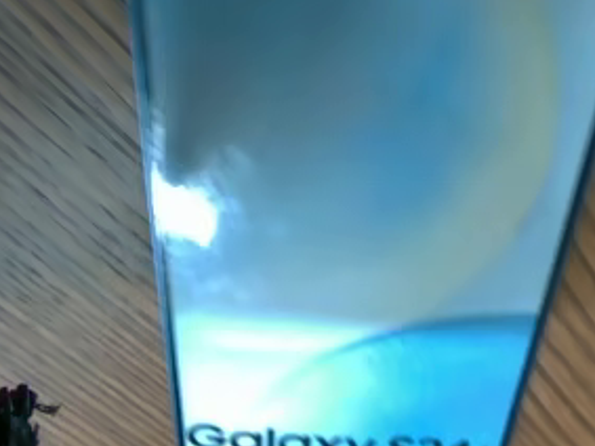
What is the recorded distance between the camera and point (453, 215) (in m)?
0.120

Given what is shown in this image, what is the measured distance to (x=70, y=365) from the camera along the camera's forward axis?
161 millimetres

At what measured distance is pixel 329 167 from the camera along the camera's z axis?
117 millimetres

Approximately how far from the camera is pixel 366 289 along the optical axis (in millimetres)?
130

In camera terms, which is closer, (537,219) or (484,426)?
(537,219)

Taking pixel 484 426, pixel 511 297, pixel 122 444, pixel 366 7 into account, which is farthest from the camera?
pixel 122 444

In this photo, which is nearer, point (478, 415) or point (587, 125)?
point (587, 125)

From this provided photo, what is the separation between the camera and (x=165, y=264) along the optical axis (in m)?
0.132

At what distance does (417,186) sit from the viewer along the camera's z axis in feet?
0.385

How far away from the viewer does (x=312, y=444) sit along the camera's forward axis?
0.157m

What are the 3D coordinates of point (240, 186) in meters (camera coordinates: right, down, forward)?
(-0.009, -0.006, 0.120)

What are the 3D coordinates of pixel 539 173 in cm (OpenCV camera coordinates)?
(4.2, -0.9, 11.4)

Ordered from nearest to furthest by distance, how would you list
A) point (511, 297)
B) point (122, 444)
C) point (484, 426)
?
1. point (511, 297)
2. point (484, 426)
3. point (122, 444)

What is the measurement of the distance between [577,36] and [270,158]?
5.3cm

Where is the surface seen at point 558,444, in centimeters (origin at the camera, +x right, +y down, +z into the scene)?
(6.5, 5.5, 16.5)

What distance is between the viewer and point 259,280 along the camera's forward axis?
0.431 feet

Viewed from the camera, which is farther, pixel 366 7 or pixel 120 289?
pixel 120 289

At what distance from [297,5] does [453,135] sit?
33 millimetres

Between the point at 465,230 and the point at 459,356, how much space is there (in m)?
0.031

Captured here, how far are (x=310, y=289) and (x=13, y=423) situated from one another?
0.056 meters

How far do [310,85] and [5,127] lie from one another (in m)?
0.057

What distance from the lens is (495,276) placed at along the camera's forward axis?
0.415ft
